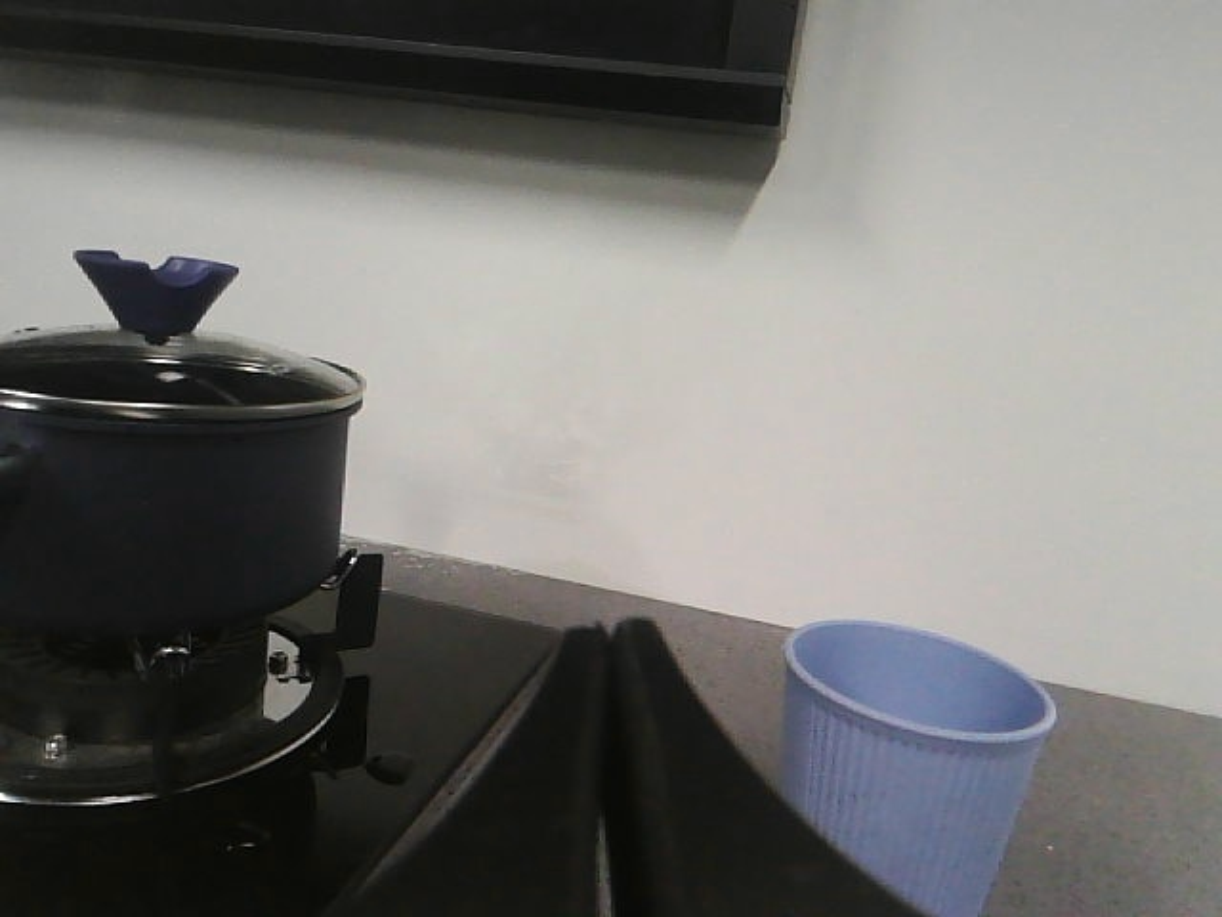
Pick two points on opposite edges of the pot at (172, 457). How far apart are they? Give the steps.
True size ≈ 15.3 cm
Edge pixels: (182, 258), (182, 629)
Size in pixels = 629 - 258 = 371 px
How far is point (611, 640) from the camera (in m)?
0.107
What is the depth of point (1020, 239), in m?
0.554
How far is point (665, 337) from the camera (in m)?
0.617
